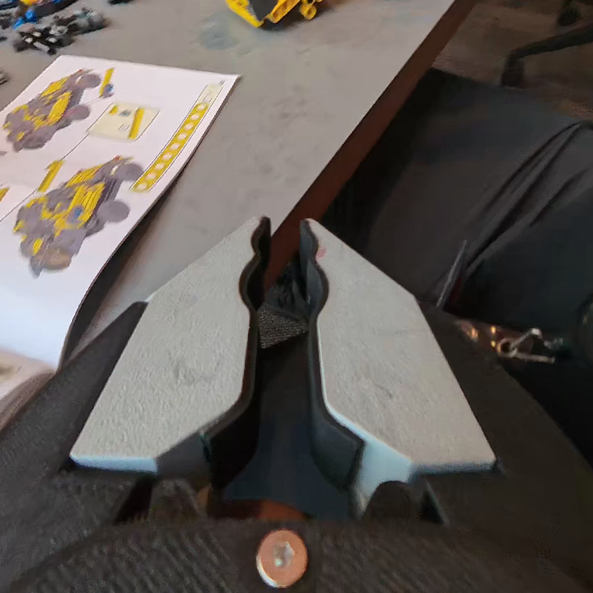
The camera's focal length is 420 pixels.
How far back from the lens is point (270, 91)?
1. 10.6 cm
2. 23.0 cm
2. 23.0 cm
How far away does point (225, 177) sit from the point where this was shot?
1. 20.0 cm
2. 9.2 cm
1. 20.0 cm
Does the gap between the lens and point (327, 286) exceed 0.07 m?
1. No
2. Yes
2. Yes
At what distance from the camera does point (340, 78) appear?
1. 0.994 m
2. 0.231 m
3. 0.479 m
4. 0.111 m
2. 0.231 m
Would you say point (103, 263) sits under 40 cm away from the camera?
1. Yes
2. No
1. Yes
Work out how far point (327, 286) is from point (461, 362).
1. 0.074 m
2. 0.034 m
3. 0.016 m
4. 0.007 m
2. 0.034 m
